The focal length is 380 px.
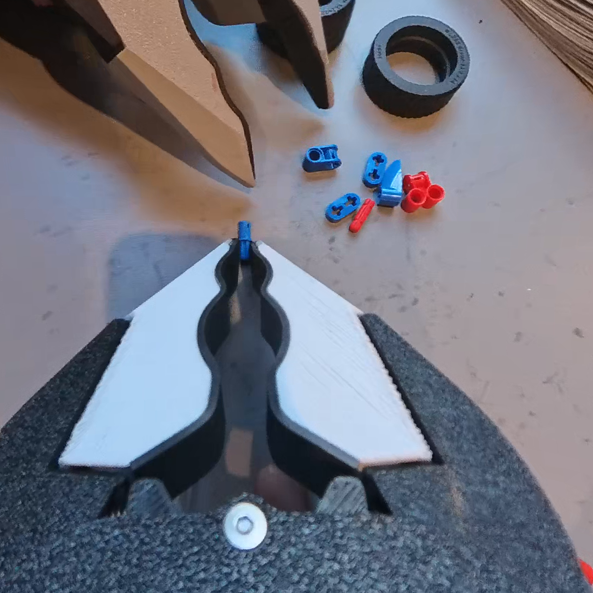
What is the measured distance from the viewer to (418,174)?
165mm

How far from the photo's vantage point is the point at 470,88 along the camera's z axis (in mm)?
185

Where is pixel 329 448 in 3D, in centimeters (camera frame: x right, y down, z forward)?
(0.5, 2.6, 6.8)

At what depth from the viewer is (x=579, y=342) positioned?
16.7cm

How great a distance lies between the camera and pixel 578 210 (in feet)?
0.590

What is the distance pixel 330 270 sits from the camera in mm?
157

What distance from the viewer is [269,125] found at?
0.166 metres

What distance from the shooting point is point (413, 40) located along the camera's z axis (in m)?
0.178

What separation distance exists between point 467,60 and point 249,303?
14.0 centimetres

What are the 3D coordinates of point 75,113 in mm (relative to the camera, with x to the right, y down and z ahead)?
(-98, -81, 152)

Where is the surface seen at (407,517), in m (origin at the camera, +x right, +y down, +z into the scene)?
(0.016, 0.033, 0.060)

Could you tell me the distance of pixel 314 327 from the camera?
95 millimetres

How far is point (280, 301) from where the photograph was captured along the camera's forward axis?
102 millimetres
